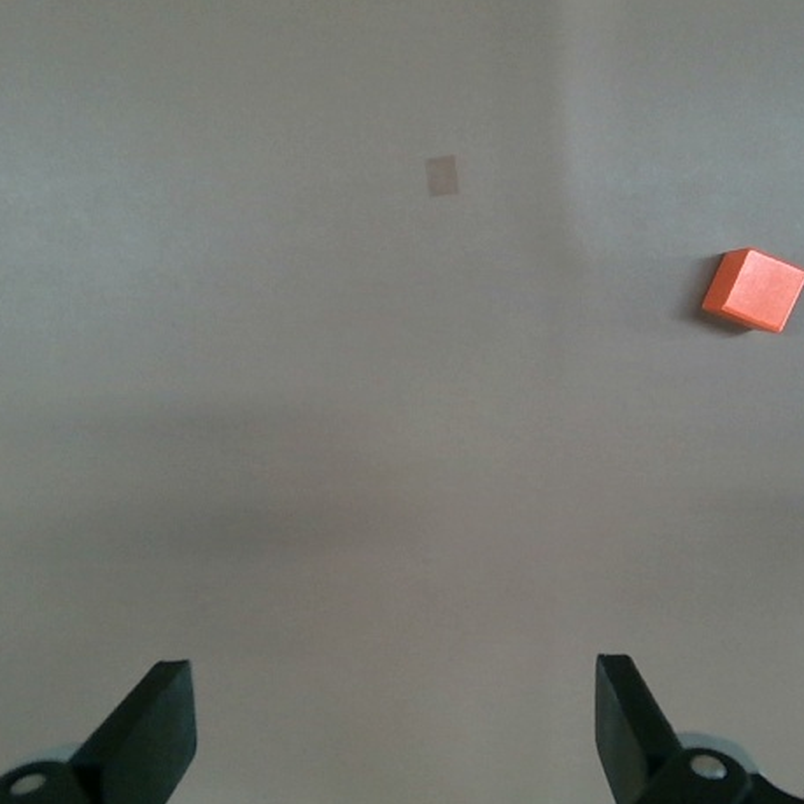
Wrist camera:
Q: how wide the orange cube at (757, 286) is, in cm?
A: 5.9
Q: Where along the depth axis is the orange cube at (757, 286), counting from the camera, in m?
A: 0.498
